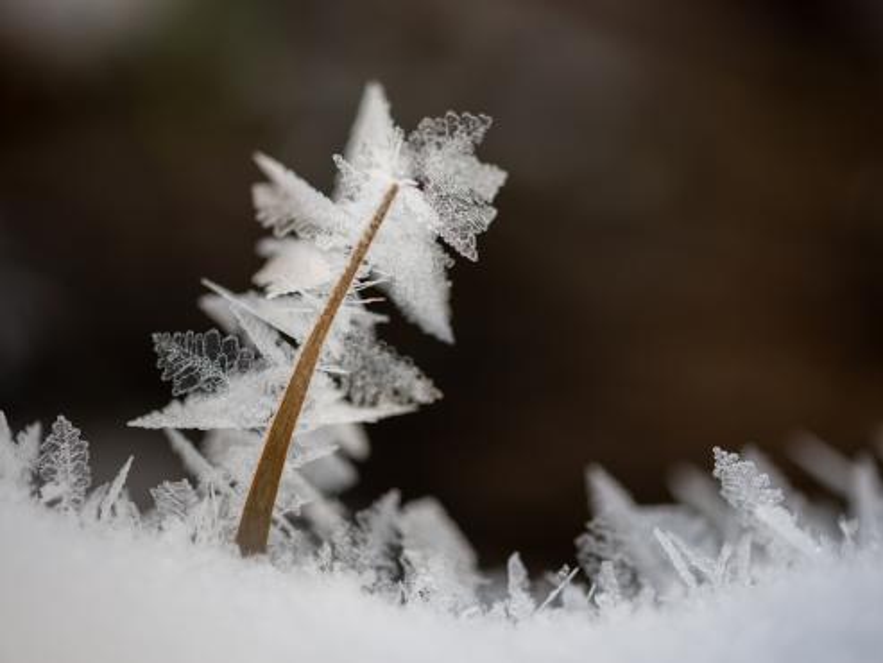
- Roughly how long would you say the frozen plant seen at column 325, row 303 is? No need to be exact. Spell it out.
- Thirty millimetres.
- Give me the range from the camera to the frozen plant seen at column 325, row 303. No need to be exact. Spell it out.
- Ninety-two millimetres.
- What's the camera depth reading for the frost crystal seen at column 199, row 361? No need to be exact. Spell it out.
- Ninety-five millimetres.
